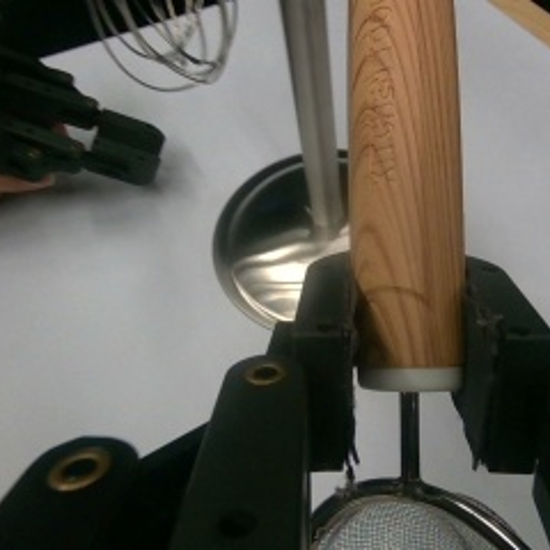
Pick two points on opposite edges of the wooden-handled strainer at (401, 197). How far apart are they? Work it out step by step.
Physical span ≈ 2.2 cm
Opposite edges: (349, 197), (461, 197)
Span in the image = 461 - 349 = 112 px
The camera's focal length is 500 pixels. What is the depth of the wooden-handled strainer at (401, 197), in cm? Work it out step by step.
Distance from the camera = focal length × physical span / span in the image = 500 × 2.2 / 112 = 9.8 cm
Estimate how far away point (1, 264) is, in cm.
31.3
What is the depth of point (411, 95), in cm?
9.5
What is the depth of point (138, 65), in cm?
41.7
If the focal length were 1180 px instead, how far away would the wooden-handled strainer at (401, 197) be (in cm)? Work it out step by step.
Distance from the camera = focal length × physical span / span in the image = 1180 × 2.2 / 112 = 23.2 cm
